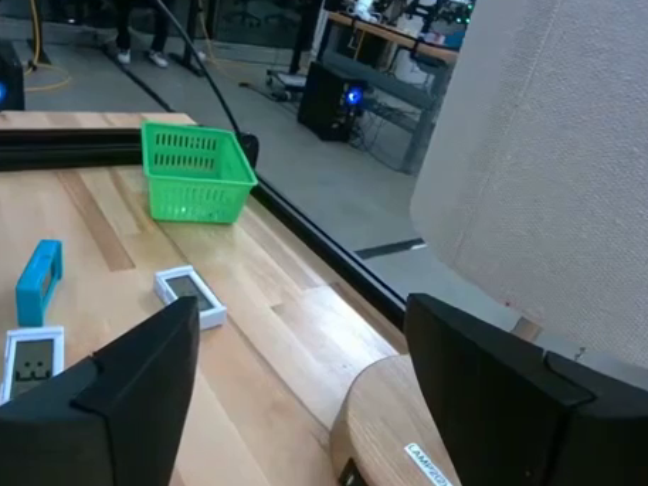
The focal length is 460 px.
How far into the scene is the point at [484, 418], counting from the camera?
7.9 centimetres
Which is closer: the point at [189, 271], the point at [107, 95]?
the point at [189, 271]
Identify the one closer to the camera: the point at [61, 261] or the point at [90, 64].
the point at [61, 261]
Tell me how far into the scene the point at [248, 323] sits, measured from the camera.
37.0 centimetres
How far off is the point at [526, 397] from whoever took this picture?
6.9 centimetres
